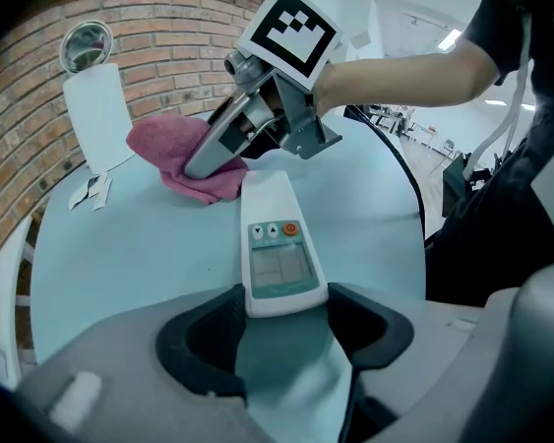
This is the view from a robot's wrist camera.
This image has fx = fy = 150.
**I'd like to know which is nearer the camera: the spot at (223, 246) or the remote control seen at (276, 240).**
the remote control seen at (276, 240)

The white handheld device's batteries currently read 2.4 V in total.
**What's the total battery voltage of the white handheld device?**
The white handheld device's batteries read 2.4 V in total.

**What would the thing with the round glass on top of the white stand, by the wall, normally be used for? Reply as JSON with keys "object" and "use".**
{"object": "round mirror", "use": "looking at your reflection"}

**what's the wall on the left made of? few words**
Reddish-brown brick

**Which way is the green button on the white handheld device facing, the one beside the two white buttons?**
The button beside the two white ones is orange, not green.

